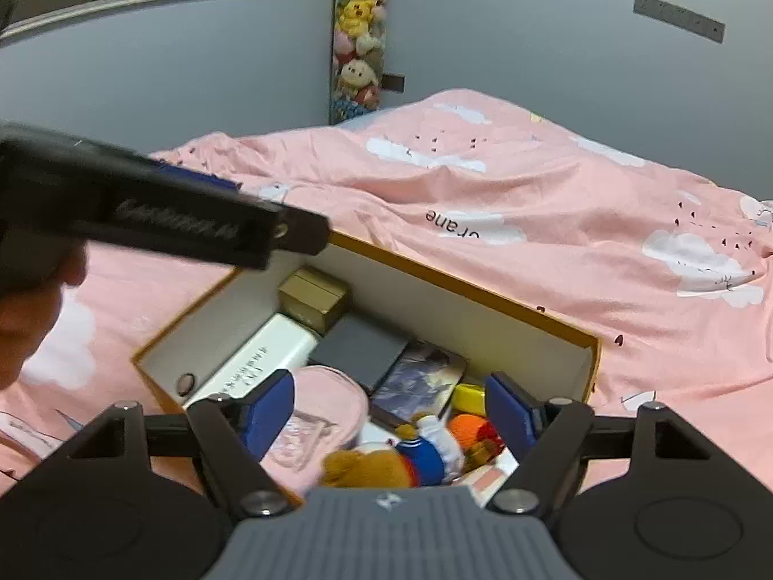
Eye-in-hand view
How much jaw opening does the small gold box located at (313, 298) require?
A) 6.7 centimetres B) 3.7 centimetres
A) 6.7 centimetres
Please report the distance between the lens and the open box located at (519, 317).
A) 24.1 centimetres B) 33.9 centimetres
B) 33.9 centimetres
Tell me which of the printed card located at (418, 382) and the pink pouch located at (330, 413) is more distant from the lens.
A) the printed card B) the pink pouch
A) the printed card
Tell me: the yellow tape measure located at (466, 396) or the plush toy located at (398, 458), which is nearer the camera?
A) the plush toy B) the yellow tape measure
A) the plush toy
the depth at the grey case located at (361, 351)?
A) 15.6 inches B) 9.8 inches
A) 15.6 inches
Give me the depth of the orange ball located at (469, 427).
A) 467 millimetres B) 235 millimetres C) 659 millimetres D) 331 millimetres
D) 331 millimetres
